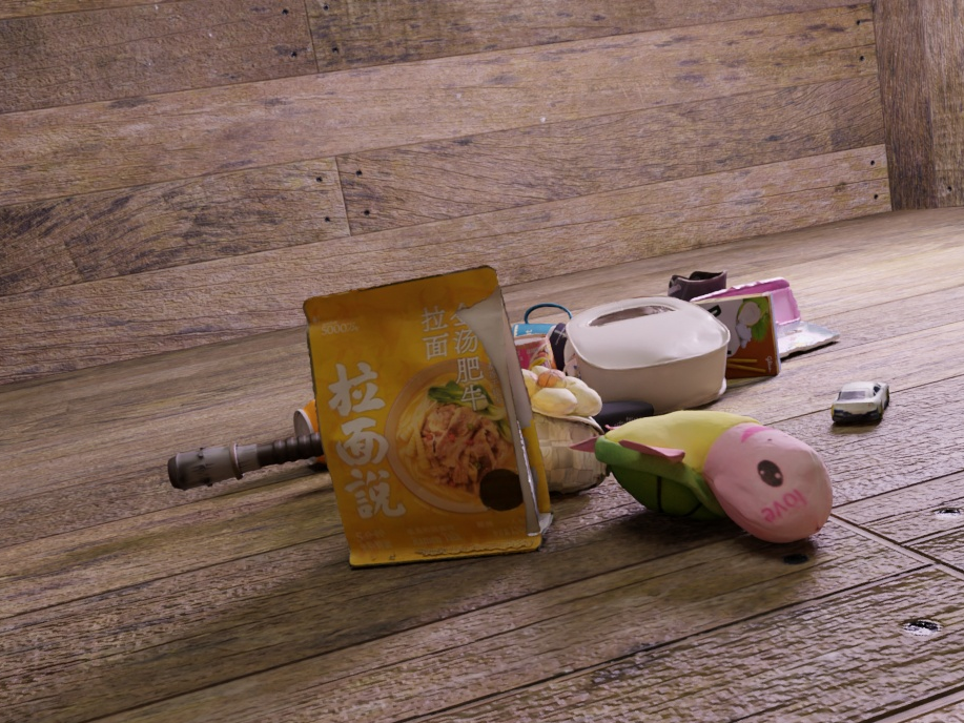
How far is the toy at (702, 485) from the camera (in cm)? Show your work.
Edge pixels: (573, 445), (830, 513)
Real size ≈ 20.6 cm
Size in the image = √((830 − 573)² + (513 − 445)²) = 266 px
Focal length ≈ 960 px
Depth = focal length × real size ÷ size in the image = 960 × 20.6 ÷ 266 = 74.3 cm
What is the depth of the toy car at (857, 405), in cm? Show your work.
Edge pixels: (833, 403), (889, 403)
Real size ≈ 5.7 cm
Size in the image = 889 − 833 = 56 px
Depth = focal length × real size ÷ size in the image = 960 × 5.7 ÷ 56 = 97.7 cm
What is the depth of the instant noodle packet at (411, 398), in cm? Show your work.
Edge pixels: (400, 282), (450, 558)
Real size ≈ 22.4 cm
Size in the image = √((450 − 400)² + (558 − 282)²) = 280 px
Depth = focal length × real size ÷ size in the image = 960 × 22.4 ÷ 280 = 76.8 cm
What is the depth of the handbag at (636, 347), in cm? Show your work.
Edge pixels: (564, 354), (727, 354)
Real size ≈ 19.8 cm
Size in the image = 727 − 564 = 163 px
Depth = focal length × real size ÷ size in the image = 960 × 19.8 ÷ 163 = 116.6 cm
